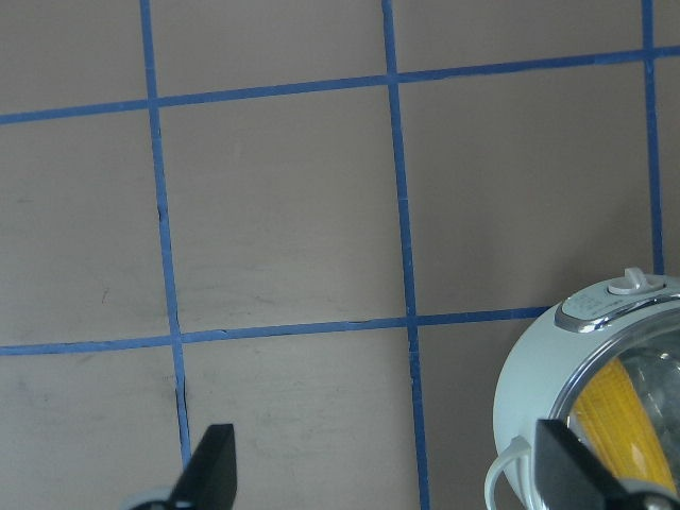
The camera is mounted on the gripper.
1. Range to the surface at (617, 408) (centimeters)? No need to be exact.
Approx. 39 centimeters
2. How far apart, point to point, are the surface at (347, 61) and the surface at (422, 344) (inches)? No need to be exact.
Approx. 11 inches
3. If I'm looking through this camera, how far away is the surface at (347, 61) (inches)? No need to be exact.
Approx. 19 inches
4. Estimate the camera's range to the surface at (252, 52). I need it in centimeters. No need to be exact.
Approx. 49 centimeters
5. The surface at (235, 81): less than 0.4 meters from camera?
No
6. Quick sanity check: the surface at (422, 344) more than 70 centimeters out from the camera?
No
